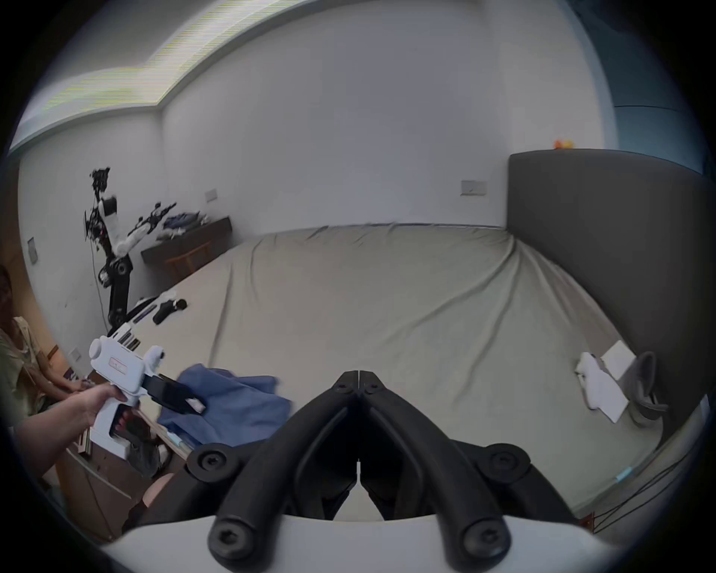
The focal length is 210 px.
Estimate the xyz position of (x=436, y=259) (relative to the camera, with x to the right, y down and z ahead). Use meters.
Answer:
(0.323, -0.115, 0.826)

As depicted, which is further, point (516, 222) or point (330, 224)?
point (330, 224)

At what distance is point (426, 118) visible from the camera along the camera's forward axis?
1.00 meters

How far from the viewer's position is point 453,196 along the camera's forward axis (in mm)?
1220

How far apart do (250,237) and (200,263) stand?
1.691 ft

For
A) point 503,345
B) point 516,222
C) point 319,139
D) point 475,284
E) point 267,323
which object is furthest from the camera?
point 319,139

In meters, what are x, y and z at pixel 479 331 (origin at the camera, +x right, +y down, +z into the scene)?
(0.286, 0.105, 0.439)

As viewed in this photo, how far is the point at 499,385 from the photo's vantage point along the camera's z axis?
0.31 meters

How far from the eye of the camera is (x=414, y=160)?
116.6 centimetres

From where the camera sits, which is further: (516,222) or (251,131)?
(251,131)

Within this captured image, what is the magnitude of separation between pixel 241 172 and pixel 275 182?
364 mm

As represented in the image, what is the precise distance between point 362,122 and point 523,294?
4.323 ft

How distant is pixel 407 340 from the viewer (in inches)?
18.10

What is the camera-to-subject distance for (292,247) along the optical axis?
1197 mm

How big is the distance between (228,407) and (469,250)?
3.329 feet

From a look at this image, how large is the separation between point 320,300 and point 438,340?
14.75 inches

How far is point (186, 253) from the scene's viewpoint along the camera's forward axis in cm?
126.2

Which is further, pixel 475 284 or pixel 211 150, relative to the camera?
pixel 211 150

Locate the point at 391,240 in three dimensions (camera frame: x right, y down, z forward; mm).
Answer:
(179, -250, 1101)

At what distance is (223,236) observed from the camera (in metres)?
1.65

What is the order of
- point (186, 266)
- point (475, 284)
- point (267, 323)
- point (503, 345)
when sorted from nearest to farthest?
1. point (503, 345)
2. point (267, 323)
3. point (475, 284)
4. point (186, 266)

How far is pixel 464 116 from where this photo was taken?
0.93 m

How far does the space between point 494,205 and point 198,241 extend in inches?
87.20
